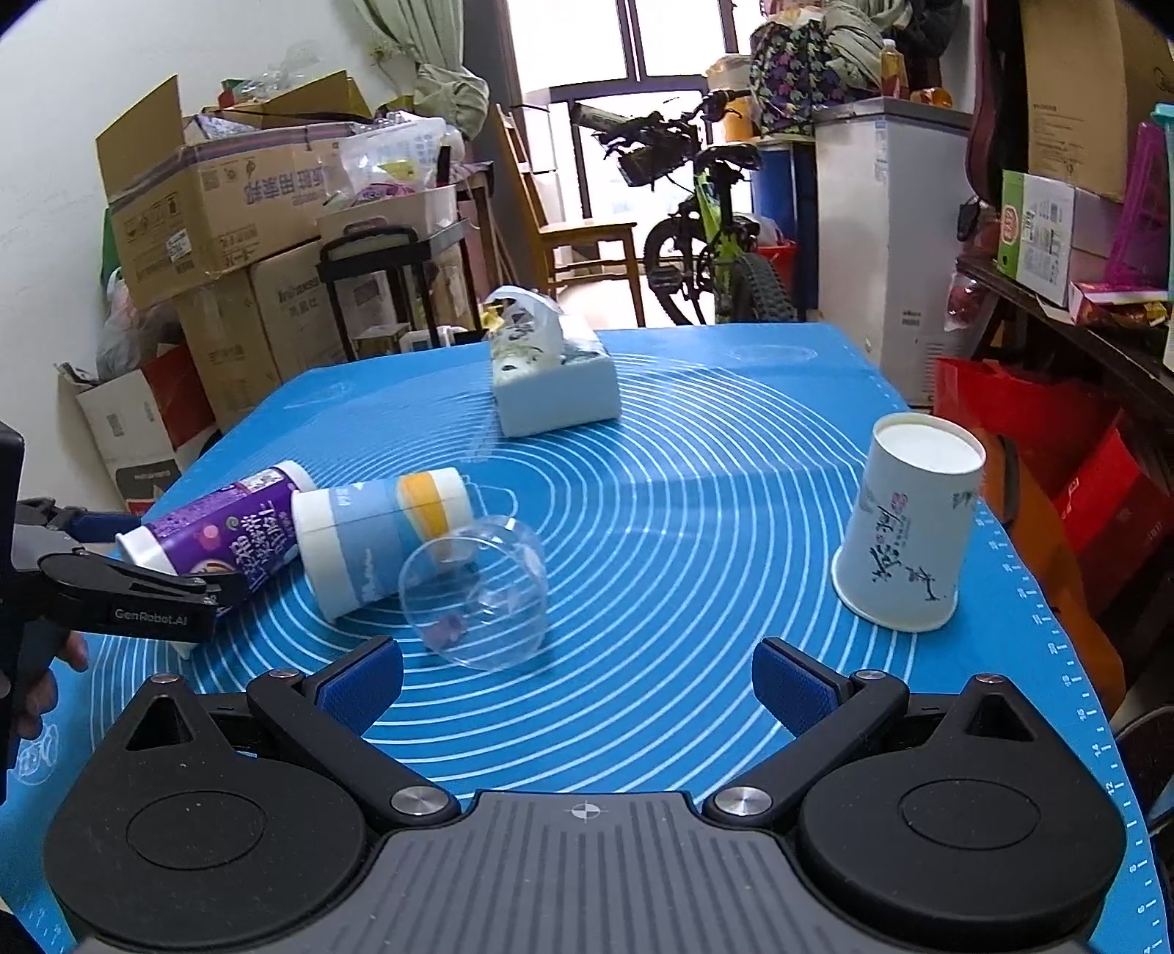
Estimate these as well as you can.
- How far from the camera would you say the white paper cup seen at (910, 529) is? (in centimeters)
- About 19.5 centimeters.
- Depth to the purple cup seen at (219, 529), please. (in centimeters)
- About 25.2 centimeters.
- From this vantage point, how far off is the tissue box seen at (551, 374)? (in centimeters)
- About 38.1 centimeters.
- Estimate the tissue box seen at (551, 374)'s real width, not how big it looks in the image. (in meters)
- About 0.084 meters.
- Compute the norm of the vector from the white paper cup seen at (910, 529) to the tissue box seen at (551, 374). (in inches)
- About 10.4 inches.
